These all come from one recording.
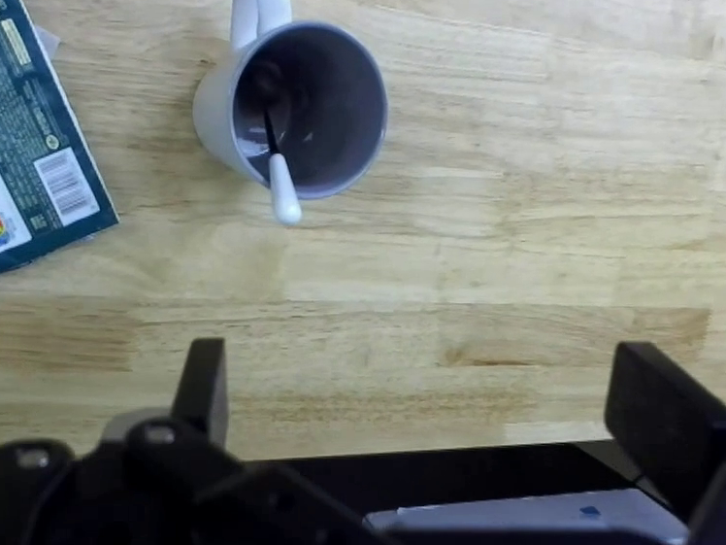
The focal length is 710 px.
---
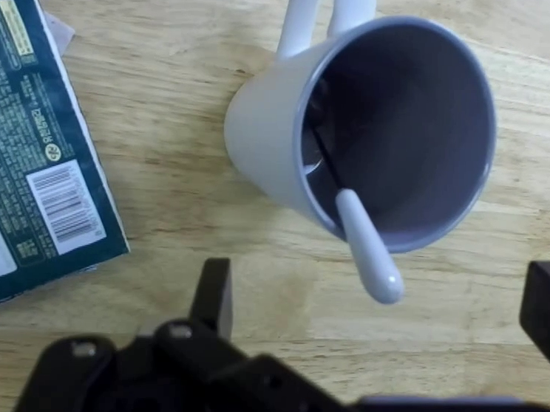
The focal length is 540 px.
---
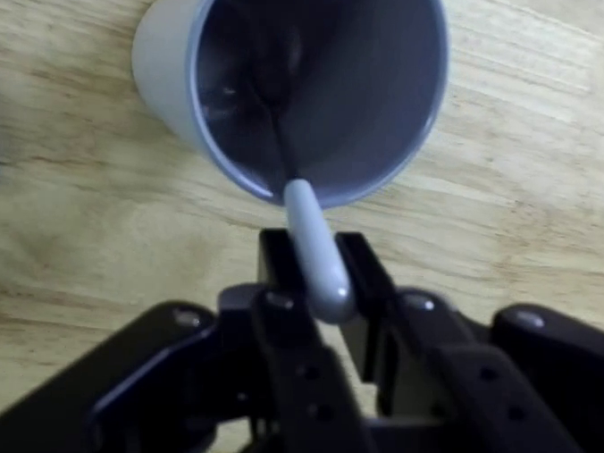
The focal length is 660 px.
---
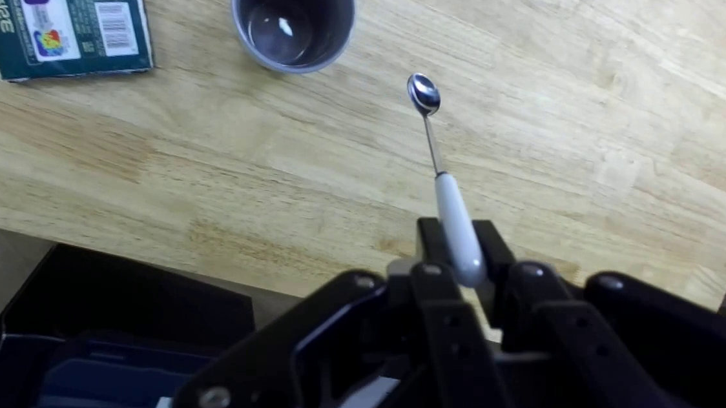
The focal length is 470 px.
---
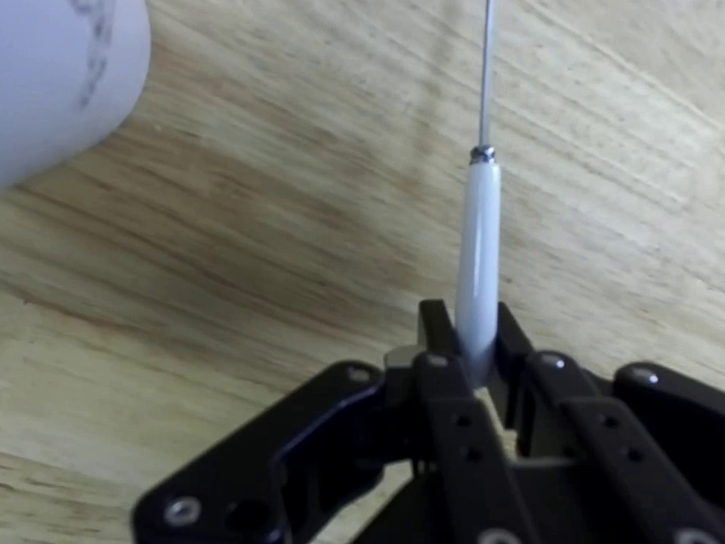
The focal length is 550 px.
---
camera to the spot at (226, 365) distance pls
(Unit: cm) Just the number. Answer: 18.6
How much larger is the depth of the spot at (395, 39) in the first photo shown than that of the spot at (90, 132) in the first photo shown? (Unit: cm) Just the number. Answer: 6.9
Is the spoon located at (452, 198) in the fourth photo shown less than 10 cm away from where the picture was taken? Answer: no
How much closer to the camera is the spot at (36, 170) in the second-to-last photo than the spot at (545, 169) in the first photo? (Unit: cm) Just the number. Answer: 15.2
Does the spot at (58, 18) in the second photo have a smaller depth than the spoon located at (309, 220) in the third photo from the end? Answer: no
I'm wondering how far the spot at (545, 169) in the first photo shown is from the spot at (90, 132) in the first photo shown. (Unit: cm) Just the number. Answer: 33.8
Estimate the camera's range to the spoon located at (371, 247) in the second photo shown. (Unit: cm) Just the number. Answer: 16.9
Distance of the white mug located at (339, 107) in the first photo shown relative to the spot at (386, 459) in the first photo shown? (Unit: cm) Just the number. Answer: 71.4
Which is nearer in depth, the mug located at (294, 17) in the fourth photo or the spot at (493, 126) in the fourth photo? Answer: mug located at (294, 17) in the fourth photo
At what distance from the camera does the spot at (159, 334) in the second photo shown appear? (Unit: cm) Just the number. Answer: 11.4
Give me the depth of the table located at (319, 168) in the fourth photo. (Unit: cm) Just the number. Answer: 47.7
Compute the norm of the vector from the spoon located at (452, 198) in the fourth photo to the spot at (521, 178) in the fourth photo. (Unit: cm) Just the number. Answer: 39.5
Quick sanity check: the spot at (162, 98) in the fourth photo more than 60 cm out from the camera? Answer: no
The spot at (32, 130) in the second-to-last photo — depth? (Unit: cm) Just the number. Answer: 40.7
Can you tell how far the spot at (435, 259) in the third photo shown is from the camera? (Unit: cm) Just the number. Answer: 39.0
